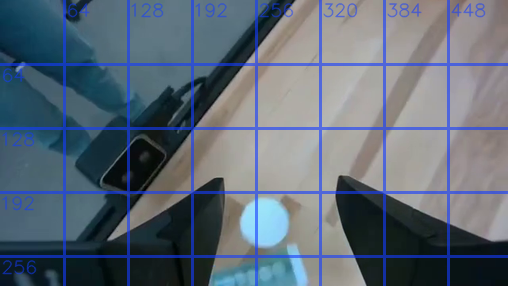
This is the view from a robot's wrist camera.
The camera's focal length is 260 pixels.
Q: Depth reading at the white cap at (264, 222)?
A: Looks like 13.9 centimeters.
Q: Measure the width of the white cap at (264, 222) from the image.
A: 2.7 centimeters wide.
